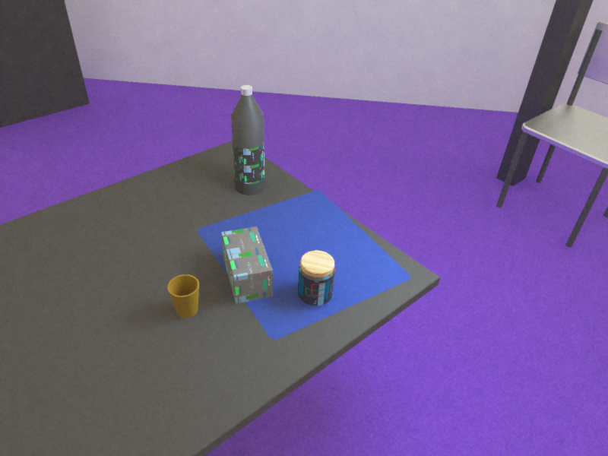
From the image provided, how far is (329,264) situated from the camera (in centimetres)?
110.0

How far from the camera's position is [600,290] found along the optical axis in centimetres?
214.5

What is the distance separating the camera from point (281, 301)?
1.15 meters

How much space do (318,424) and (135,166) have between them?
1.76m

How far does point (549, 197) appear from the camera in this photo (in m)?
2.67

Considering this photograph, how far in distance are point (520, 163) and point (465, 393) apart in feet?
4.63

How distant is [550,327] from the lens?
197.7 cm

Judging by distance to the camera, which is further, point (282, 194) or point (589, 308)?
point (589, 308)

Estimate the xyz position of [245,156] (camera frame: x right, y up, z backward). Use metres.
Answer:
(-0.162, 0.195, -1.386)

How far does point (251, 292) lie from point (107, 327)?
313mm

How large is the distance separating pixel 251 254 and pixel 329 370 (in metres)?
0.80

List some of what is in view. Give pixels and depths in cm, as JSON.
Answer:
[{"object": "jar", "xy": [316, 277], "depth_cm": 109.0}, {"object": "box", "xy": [247, 264], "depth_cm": 111.9}, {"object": "cup", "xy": [184, 288], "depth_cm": 111.4}, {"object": "bottle", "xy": [248, 144], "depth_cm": 136.1}]

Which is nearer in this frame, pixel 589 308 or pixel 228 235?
pixel 228 235

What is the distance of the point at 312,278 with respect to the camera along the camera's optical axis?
1090mm

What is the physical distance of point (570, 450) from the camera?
5.212 feet

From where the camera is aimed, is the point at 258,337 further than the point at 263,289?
No

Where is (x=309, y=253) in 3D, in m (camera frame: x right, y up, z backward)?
(0.013, -0.057, -1.126)

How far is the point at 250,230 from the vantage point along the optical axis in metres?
1.21
